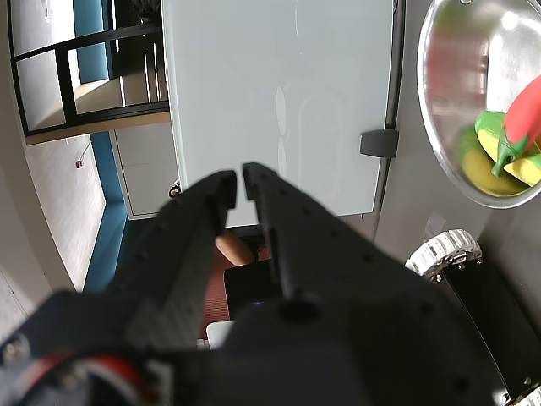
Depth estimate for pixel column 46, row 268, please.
about 2.75m

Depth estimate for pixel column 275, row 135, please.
about 0.58m

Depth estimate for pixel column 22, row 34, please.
about 2.08m

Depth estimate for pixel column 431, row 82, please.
about 0.34m

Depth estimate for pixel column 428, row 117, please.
about 0.35m

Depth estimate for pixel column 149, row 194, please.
about 3.51m

